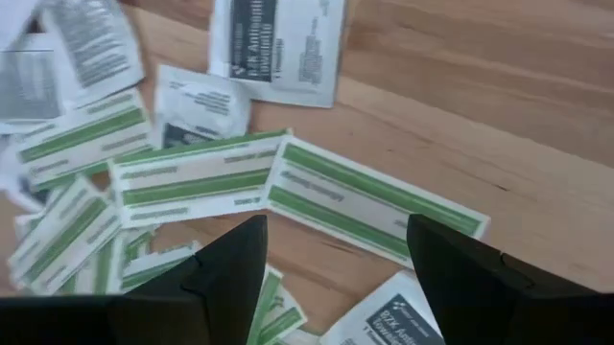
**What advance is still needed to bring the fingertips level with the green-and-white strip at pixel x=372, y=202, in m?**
0.024 metres in the pointing direction.

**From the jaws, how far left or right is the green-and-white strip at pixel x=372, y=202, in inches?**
Roughly 0.6 inches to the right.

